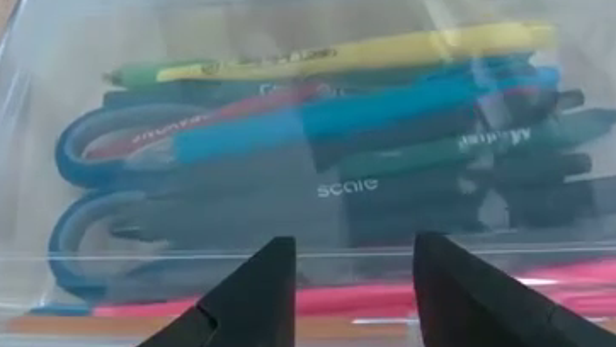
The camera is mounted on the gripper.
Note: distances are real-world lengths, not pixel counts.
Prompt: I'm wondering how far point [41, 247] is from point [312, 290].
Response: 9.3 centimetres

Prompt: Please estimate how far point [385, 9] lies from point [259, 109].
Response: 6.8 centimetres

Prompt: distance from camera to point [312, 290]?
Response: 16.0 centimetres

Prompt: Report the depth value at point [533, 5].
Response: 21.3 centimetres

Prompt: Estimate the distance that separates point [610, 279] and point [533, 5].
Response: 11.2 centimetres

